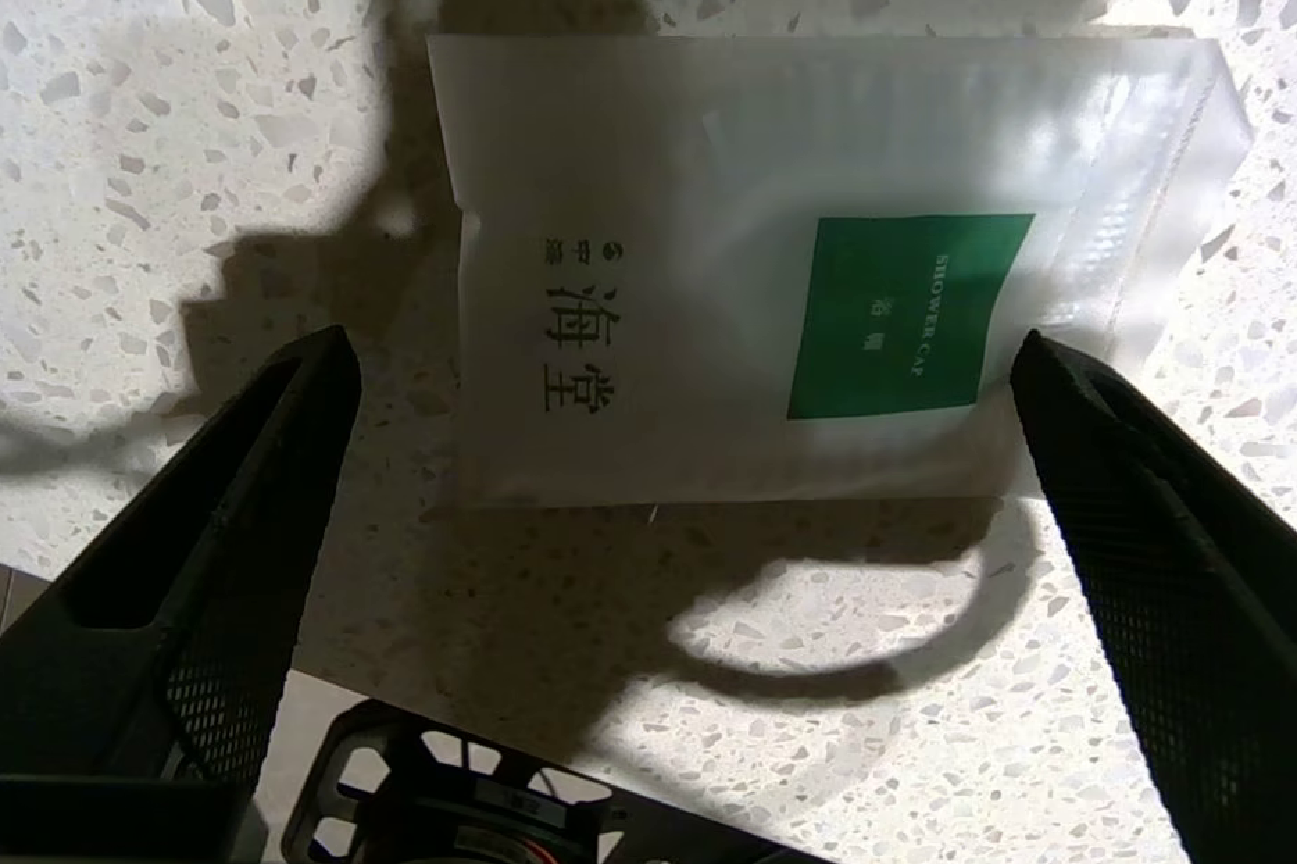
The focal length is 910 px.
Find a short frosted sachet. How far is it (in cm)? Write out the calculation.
Location: (700, 260)
Endpoints: (458, 271), (1180, 268)
Size in the image = √((1180 − 458)² + (271 − 268)²) = 722 px
True size ≈ 9.6 cm
Depth = focal length × true size ÷ size in the image = 910 × 9.6 ÷ 722 = 12.1 cm
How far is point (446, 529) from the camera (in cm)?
15.0
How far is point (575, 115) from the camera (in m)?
0.111
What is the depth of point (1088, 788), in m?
0.176
